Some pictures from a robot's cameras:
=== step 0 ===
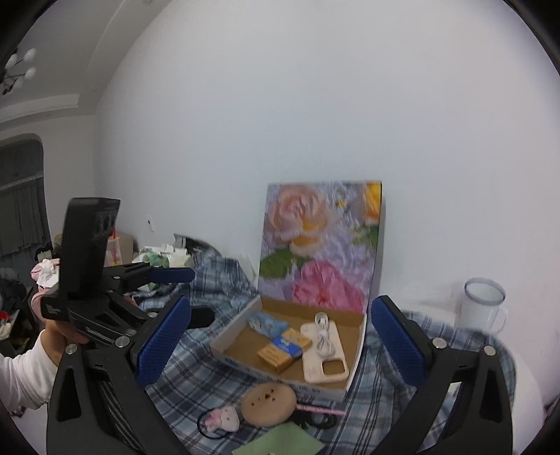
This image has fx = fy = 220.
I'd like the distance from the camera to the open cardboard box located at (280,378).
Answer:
The depth is 25.6 centimeters.
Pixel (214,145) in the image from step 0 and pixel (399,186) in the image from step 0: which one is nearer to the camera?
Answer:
Pixel (399,186) in the image from step 0, by the look of it.
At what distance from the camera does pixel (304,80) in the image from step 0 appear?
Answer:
Estimated at 44.0 centimeters.
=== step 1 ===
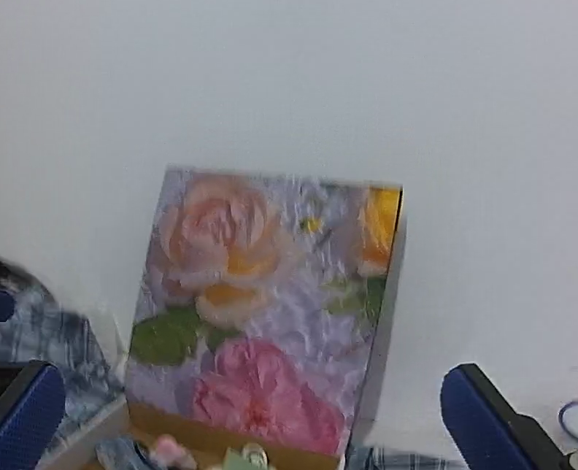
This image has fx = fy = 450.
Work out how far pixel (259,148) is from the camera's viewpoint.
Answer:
It's about 52.2 centimeters away.
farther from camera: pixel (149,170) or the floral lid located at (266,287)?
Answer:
Pixel (149,170) sits farther back.
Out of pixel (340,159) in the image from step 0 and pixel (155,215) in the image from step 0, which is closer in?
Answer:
Pixel (340,159) in the image from step 0 sits closer.
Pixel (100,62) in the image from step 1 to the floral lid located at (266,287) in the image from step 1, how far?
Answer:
Around 42.0 centimeters.
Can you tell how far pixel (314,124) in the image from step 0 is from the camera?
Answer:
Pixel (314,124) in the image from step 0 sits about 46.7 centimeters away.
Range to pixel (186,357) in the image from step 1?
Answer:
48.3 centimeters.
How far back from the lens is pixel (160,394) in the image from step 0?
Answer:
Estimated at 23.3 centimeters.
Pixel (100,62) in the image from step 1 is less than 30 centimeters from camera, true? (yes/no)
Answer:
no
